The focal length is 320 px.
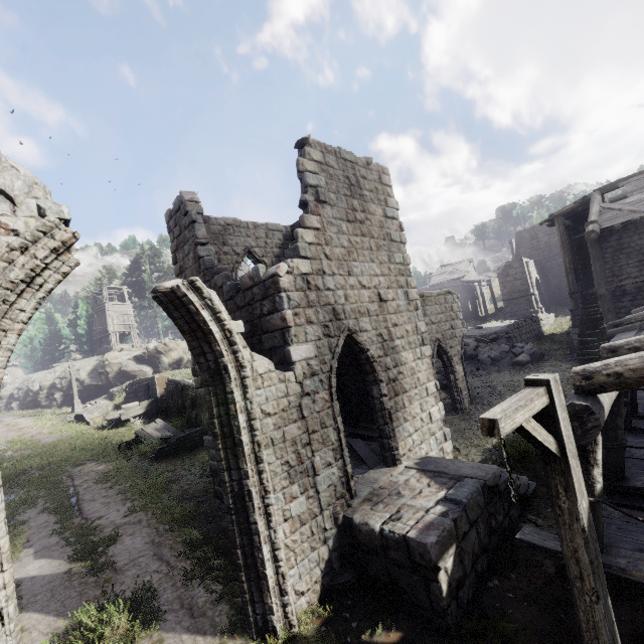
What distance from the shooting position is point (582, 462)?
474cm

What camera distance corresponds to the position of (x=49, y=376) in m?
36.1

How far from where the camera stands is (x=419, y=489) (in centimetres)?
773

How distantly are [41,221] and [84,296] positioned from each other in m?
53.6

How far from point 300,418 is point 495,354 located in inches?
645

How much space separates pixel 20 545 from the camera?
9.56 metres

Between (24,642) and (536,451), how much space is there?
45.1 feet

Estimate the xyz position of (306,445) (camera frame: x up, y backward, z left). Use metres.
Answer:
(-2.76, -7.20, 0.35)

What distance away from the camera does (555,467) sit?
376cm

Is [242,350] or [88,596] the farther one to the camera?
[88,596]

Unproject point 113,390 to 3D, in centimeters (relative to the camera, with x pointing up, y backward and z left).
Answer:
(-689, -3219, 2087)

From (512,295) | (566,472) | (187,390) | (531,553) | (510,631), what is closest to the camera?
(566,472)

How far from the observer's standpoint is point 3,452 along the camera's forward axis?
19.1 metres

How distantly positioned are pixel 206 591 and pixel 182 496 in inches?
207

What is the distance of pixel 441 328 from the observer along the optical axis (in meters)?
14.7

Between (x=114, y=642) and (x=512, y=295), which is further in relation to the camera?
(x=512, y=295)

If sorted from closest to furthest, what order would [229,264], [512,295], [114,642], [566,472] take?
[566,472], [114,642], [229,264], [512,295]

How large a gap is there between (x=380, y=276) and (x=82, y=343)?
2117 inches

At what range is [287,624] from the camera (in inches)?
235

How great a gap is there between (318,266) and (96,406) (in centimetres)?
2816

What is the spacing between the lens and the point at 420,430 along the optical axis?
10141 millimetres

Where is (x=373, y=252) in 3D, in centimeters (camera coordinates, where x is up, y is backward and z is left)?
(223, -1027, -165)
